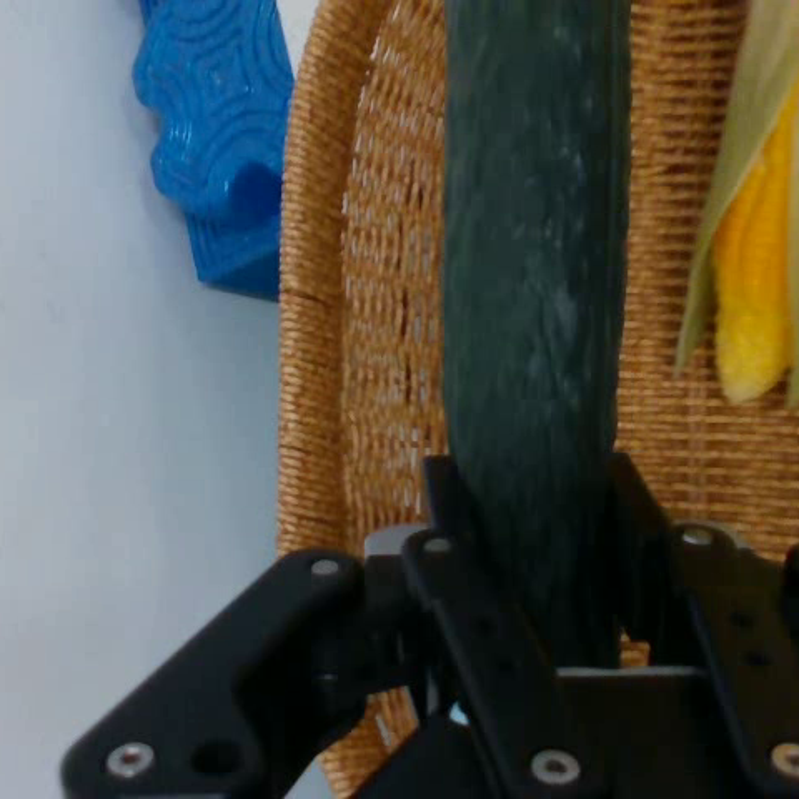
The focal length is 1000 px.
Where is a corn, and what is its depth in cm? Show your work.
Location: (781, 218)
Edges: (713, 249), (788, 250)
Size in pixels = sqrt((788 - 713)^2 + (250 - 249)^2) = 75 px
Physical size: about 1.9 cm
Depth = focal length * physical size / size in pixels = 1000 * 1.9 / 75 = 25.3 cm
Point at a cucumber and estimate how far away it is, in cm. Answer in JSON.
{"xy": [535, 300], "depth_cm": 15.8}
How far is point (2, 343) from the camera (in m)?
0.443
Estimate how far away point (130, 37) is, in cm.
55.8
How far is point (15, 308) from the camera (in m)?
0.454
